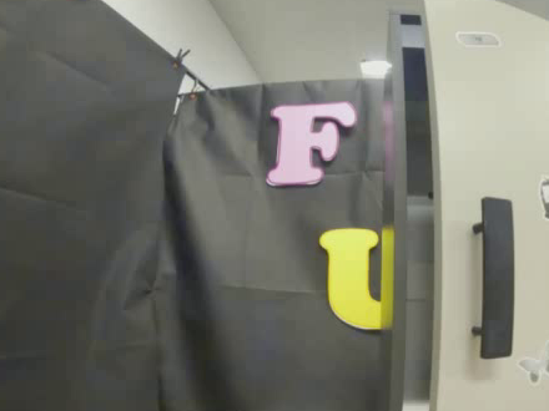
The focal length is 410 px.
larger camera distance the spot at <68, 361> or the spot at <369, 249>: the spot at <369, 249>
the spot at <66, 162> depth estimate: 93.7cm
camera depth of the spot at <253, 313>: 108.7cm
the spot at <63, 294> z-depth: 85.3cm
farther from camera (the spot at <282, 219> vs the spot at <302, 108>): the spot at <302, 108>
the spot at <253, 313> to the spot at <63, 294> straight line: 53.0cm
